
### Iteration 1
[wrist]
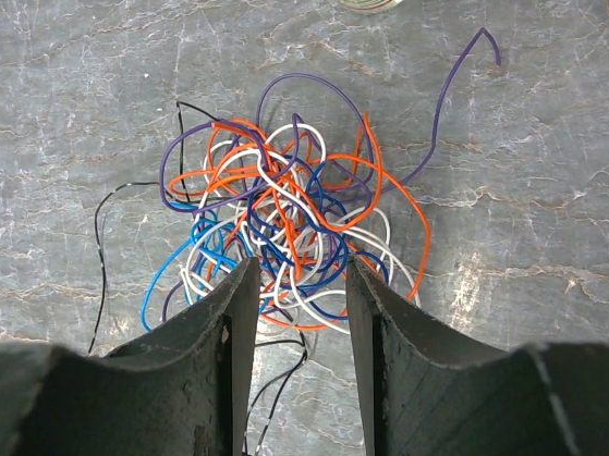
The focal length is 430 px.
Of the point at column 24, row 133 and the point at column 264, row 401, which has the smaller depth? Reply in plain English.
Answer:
That would be the point at column 264, row 401.
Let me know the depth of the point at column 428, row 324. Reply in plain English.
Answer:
Maybe 8.9 cm.
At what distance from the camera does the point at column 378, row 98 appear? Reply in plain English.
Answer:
Roughly 24.1 cm.

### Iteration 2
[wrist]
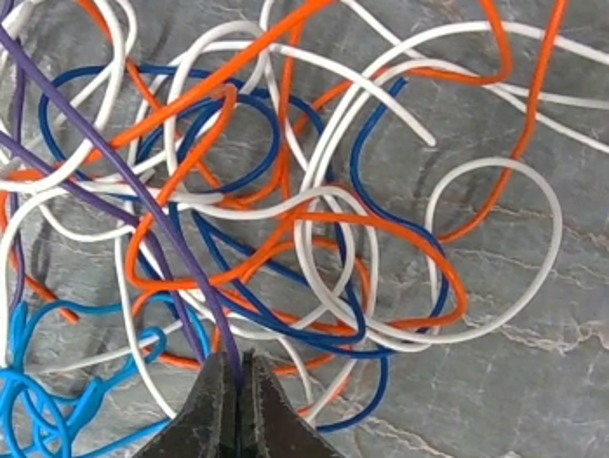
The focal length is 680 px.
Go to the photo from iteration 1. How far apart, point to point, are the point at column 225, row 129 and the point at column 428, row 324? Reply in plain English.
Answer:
Best guess: 20.9 cm.

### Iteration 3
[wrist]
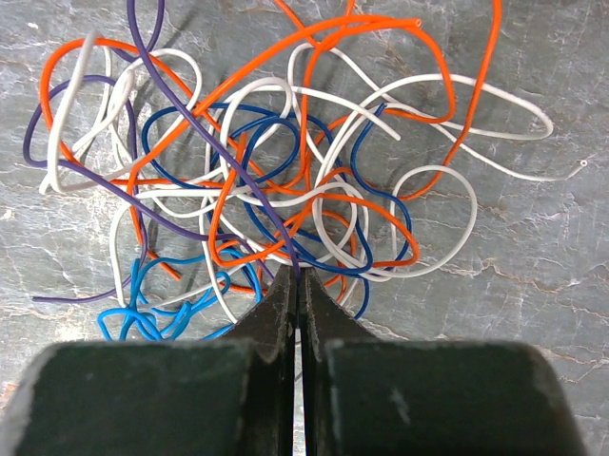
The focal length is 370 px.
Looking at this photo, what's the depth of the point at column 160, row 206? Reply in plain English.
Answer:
I'd say 15.2 cm.
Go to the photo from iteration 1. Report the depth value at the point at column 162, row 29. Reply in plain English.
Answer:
The depth is 27.9 cm.

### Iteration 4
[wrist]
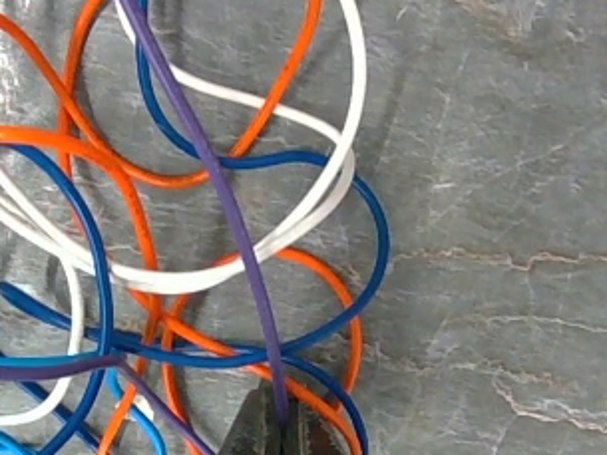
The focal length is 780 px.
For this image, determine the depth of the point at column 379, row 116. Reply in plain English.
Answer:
Somewhere near 13.9 cm.
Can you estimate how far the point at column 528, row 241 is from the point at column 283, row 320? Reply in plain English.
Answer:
Looks like 4.8 cm.

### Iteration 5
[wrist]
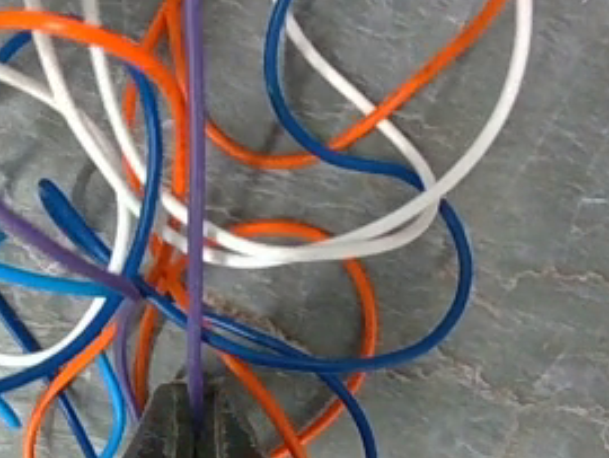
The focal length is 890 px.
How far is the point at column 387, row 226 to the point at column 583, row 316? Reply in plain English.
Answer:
About 3.6 cm, straight-line.
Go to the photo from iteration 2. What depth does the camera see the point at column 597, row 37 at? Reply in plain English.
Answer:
Depth: 18.1 cm.
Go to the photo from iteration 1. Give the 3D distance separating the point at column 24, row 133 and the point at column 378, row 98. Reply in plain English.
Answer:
Roughly 26.0 cm in a straight line.

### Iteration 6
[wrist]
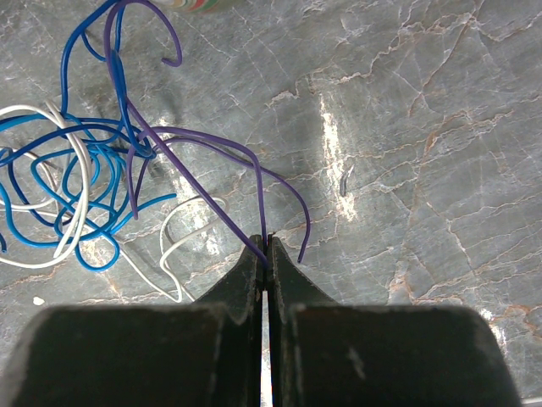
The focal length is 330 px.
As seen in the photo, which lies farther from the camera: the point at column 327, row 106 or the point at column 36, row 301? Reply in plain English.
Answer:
It would be the point at column 36, row 301.
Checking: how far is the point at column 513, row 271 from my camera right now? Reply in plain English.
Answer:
Approximately 18.5 cm.
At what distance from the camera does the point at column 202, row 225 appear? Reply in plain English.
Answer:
18.3 cm, roughly.
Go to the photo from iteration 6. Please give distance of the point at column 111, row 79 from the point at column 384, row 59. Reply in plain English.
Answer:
Around 12.8 cm, point to point.
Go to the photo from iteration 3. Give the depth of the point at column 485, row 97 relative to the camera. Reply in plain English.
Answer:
Roughly 14.9 cm.
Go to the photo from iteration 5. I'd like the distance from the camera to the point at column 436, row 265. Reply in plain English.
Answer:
Its depth is about 14.5 cm.
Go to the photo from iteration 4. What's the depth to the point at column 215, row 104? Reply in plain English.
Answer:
Looks like 13.7 cm.
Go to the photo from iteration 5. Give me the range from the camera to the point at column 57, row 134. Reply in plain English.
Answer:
Roughly 13.9 cm from the viewpoint.
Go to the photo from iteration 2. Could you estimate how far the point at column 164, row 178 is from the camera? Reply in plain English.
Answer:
The point at column 164, row 178 sits about 16.6 cm away.
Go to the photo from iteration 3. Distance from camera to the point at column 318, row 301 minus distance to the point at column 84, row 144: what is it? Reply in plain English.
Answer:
Around -3.7 cm, I think.
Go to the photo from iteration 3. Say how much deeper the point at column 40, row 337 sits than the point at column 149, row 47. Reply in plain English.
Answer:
Estimated 3.4 cm.
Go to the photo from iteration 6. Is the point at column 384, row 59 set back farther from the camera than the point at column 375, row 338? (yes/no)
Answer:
Yes.
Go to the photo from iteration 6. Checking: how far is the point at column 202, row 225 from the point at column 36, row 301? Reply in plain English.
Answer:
Somewhere around 12.4 cm.
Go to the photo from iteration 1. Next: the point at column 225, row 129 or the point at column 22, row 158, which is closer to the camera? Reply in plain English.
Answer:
The point at column 225, row 129.
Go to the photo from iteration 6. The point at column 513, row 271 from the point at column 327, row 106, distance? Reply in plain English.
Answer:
The distance is about 14.2 cm.
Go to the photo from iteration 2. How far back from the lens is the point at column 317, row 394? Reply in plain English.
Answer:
It's 18.9 cm away.
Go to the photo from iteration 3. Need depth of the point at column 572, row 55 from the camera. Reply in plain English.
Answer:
Roughly 14.7 cm from the viewpoint.
